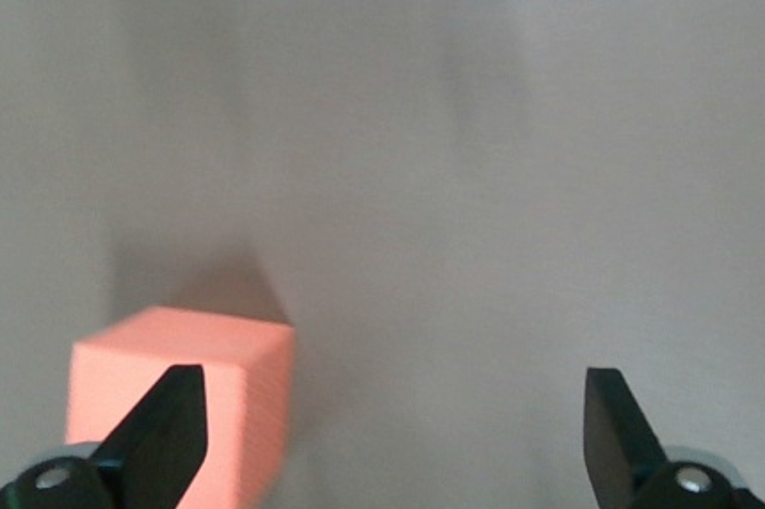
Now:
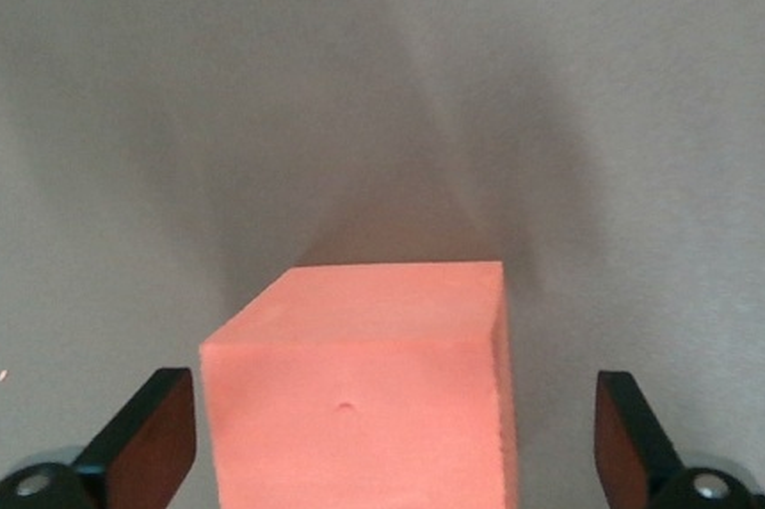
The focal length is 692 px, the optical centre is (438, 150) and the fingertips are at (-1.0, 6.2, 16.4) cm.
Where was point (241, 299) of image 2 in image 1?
[119, 322]
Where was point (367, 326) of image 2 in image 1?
[179, 351]
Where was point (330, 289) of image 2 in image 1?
[169, 324]
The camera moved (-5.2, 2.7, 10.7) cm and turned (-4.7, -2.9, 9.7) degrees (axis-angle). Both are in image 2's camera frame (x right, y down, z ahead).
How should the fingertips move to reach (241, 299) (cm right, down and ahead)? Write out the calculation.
In image 1: (119, 322)
Lens distortion: too large to triangulate
Depth by eye ≈ 20.6 cm
Right of the camera = (x - centre x) · depth / focal length = (241 - 438) · 20.6 / 692 = -5.9 cm
Down from the camera = (y - centre y) · depth / focal length = (299 - 150) · 20.6 / 692 = 4.4 cm
From the fingertips = (right, down, depth) - fingertips = (-5.9, 4.4, 20.6) - (-1.0, 6.2, 16.4) = (-4.9, -1.8, 4.2) cm
Between the fingers? no
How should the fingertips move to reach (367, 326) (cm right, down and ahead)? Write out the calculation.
In image 1: (179, 351)
Lens distortion: small
Corrected for the turn = (179, 351) rotated by (4.7, 2.9, -9.7) degrees = (254, 324)
Parallax in x = 254 - 367 = -113 px
Pixels from centre = 254 - 438 = -184 px
Depth = (focal length · move right - pixels from centre · move ahead) / parallax = (692 · (-5.2) - (-184) · 10.7) / (-113) = (-3598.4 - (-1968.8)) / (-113) = -1629.6 / (-113) = 14.4 cm
Right of the camera = (x - centre x) · depth / focal length = (367 - 438) · 14.4 / 692 = -1.5 cm
Down from the camera = (y - centre y) · depth / focal length = (326 - 150) · 14.4 / 692 = 3.7 cm
From the fingertips = (right, down, depth) - fingertips = (-1.5, 3.7, 14.4) - (-1.0, 6.2, 16.4) = (-0.5, -2.5, -2.0) cm
Between the fingers? no
